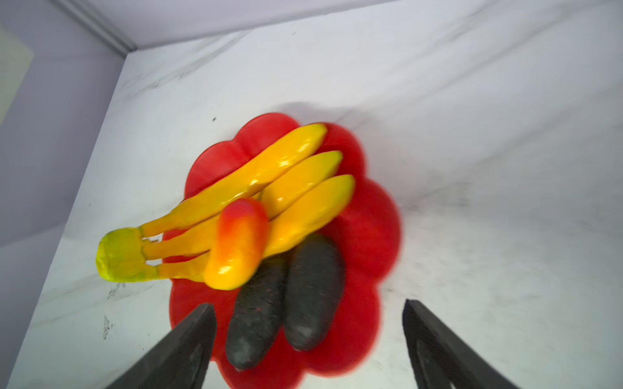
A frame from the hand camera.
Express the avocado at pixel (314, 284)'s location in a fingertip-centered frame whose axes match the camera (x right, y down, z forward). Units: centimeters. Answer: (0.7, 2.8, 9.6)
